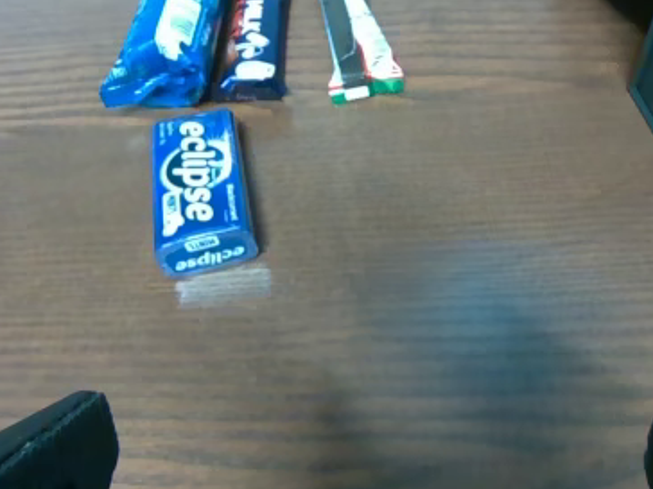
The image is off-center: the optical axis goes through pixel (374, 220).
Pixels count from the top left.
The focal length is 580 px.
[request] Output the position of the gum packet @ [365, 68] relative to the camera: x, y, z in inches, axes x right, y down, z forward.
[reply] (-0.2, -3.1, 12.0)
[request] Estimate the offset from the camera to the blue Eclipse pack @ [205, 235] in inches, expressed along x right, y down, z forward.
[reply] (-2.7, 0.2, 9.2)
